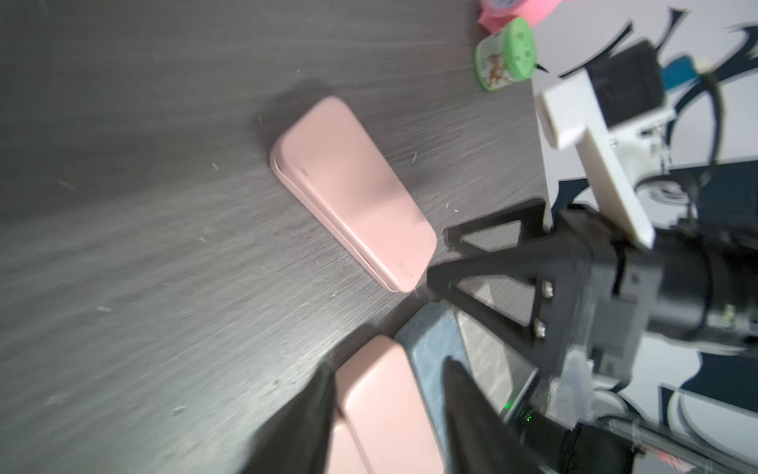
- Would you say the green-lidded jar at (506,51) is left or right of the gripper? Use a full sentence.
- Horizontally, the green-lidded jar at (506,51) is offset from the gripper to the right.
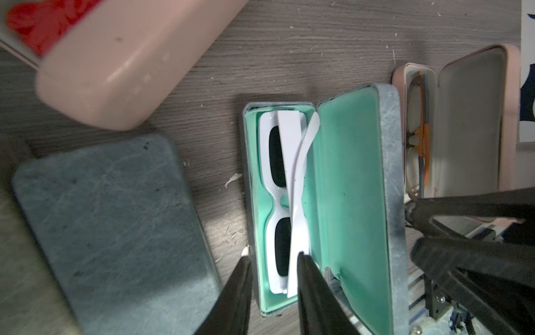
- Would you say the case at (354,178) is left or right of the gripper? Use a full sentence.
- Horizontally, the case at (354,178) is offset from the gripper to the right.
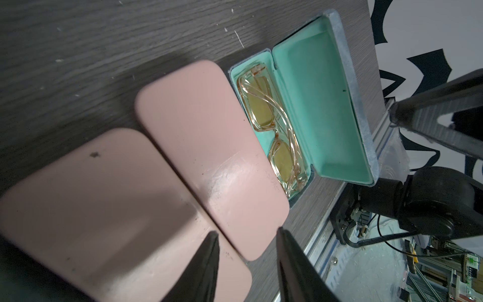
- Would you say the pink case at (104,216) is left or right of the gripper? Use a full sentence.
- Horizontally, the pink case at (104,216) is offset from the gripper to the left.
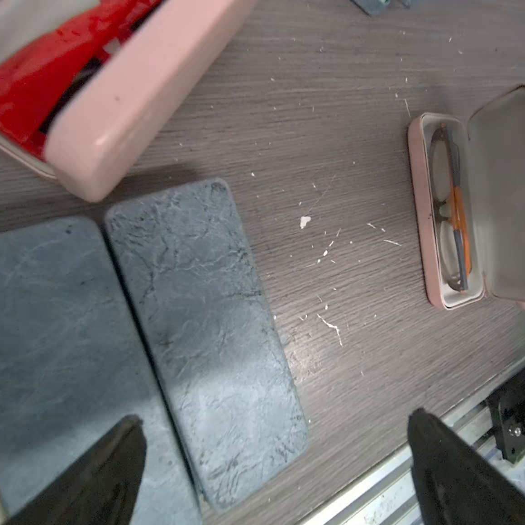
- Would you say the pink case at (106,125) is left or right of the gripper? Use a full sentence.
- Horizontally, the pink case at (106,125) is offset from the gripper to the left.
